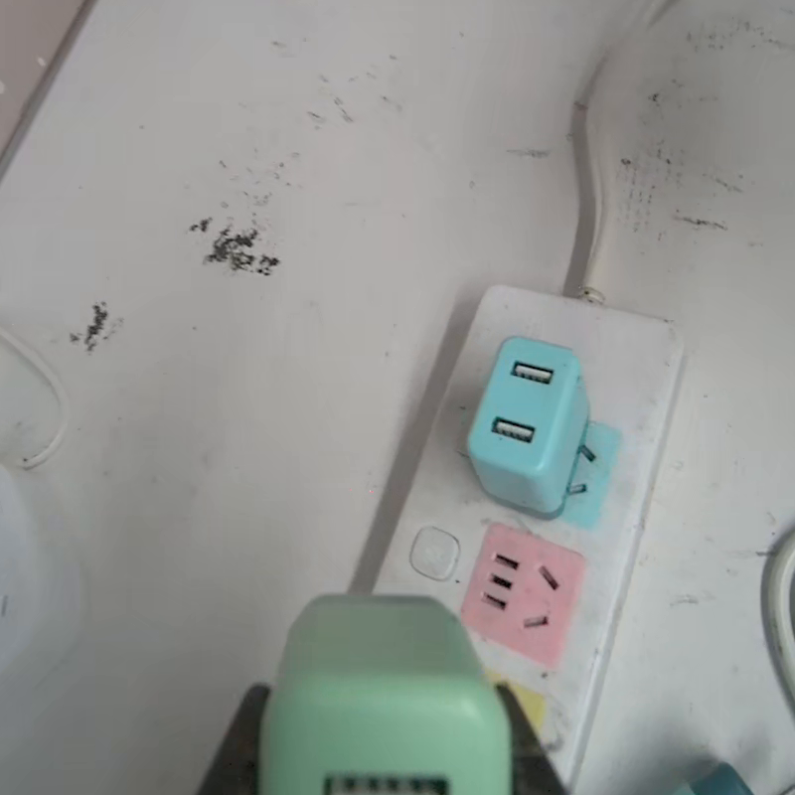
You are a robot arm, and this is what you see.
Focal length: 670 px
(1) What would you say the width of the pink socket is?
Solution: It measures about 34 mm.
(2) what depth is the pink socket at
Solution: The pink socket sits about 218 mm away.
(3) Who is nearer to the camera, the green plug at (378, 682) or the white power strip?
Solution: The green plug is in front.
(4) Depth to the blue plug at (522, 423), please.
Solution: That's 195 mm.
